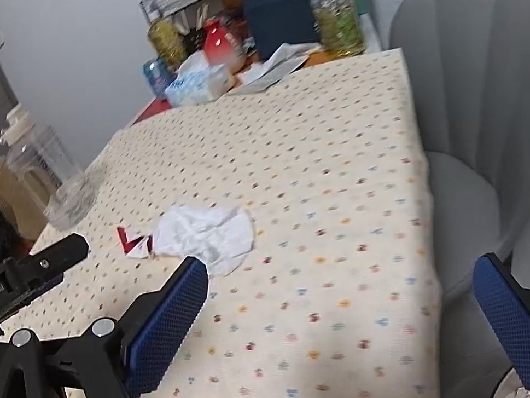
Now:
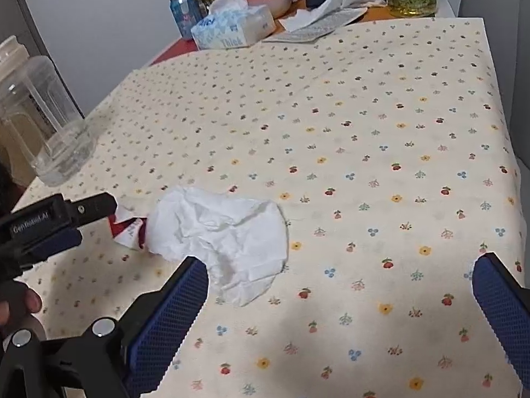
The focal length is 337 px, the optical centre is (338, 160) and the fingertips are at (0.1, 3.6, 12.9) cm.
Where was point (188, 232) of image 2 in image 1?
[184, 236]
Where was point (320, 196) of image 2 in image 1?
[274, 199]
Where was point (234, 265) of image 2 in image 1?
[219, 250]
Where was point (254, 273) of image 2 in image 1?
[232, 252]
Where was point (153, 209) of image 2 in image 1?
[155, 228]
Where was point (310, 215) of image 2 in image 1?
[269, 212]
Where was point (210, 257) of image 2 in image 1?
[202, 248]
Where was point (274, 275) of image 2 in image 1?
[246, 253]
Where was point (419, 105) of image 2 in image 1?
[344, 127]
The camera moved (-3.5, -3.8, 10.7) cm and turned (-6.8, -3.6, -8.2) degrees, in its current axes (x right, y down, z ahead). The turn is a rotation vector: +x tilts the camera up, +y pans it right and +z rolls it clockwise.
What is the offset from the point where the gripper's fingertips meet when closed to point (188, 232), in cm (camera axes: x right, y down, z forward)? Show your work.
Match in image 1: (184, 236)
Lens distortion: significant, but it mostly cancels in the depth
Corrected for the turn = (184, 236) rotated by (6.8, 3.6, 8.2) degrees = (205, 173)
Parallax in y = 173 − 232 = -59 px
Pixels from centre = 173 − 160 = 13 px
Depth = (focal length × move down − pixels from centre × move ahead) ÷ parallax = (337 × (-3.8) − 13 × 10.7) ÷ (-59) = (-1280.6 − 139.1) ÷ (-59) = -1419.7 ÷ (-59) = 24.1 cm
Right of the camera ≈ -11.8 cm
Down from the camera ≈ 5.6 cm
Offset = (right, down, depth) − fingertips = (-11.8, 5.6, 24.1) − (0.1, 3.6, 12.9) = (-11.9, 2.0, 11.2) cm
Between the fingers? no
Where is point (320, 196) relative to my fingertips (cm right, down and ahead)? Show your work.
Match in image 1: (274, 199)
Lens distortion: small
Corrected for the turn = (274, 199) rotated by (6.8, 3.6, 8.2) degrees = (294, 151)
Parallax in y = 151 − 196 = -45 px
Pixels from centre = 151 − 160 = -9 px
Depth = (focal length × move down − pixels from centre × move ahead) ÷ parallax = (337 × (-3.8) − (-9) × 10.7) ÷ (-45) = (-1280.6 − (-96.3)) ÷ (-45) = -1184.3 ÷ (-45) = 26.3 cm
Right of the camera = (x − centre x) × depth ÷ focal length = (320 − 338) × 26.3 ÷ 337 = -1.4 cm
Down from the camera = (y − centre y) × depth ÷ focal length = (196 − 160) × 26.3 ÷ 337 = 2.8 cm
Offset = (right, down, depth) − fingertips = (-1.4, 2.8, 26.3) − (0.1, 3.6, 12.9) = (-1.5, -0.8, 13.4) cm
Between the fingers? no
